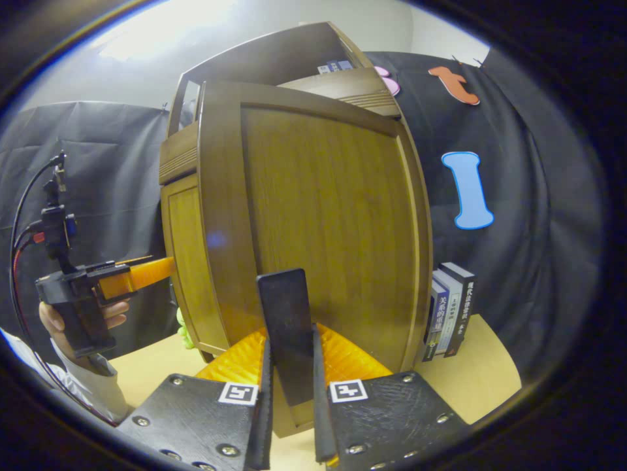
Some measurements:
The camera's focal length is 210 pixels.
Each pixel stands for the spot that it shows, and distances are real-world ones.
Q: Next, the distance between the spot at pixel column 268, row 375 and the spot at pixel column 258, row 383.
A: Approximately 0.3in.
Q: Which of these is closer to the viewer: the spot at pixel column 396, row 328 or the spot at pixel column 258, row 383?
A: The spot at pixel column 258, row 383.
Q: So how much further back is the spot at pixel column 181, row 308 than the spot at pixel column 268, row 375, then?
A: Approximately 15.0in.
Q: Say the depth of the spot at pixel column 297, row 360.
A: Approximately 4.5in.
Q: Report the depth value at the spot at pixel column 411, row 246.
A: Approximately 11.1in.
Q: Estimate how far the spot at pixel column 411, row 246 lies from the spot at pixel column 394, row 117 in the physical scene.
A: Approximately 9.4in.
